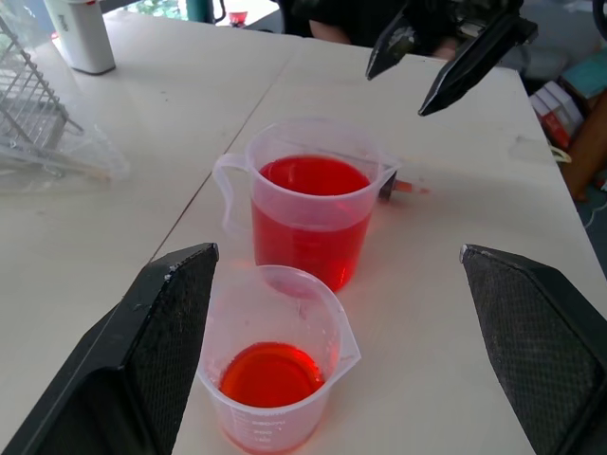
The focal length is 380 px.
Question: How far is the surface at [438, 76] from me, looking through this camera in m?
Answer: 0.244

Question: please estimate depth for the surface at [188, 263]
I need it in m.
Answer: 0.080

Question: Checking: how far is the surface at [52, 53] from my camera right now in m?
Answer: 0.347

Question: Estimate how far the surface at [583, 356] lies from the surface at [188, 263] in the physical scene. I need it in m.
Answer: 0.074

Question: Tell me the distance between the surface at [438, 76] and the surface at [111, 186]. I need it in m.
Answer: 0.303

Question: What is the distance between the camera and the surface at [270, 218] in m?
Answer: 0.246

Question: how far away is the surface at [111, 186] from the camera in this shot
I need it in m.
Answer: 0.358

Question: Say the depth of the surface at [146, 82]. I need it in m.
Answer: 0.514

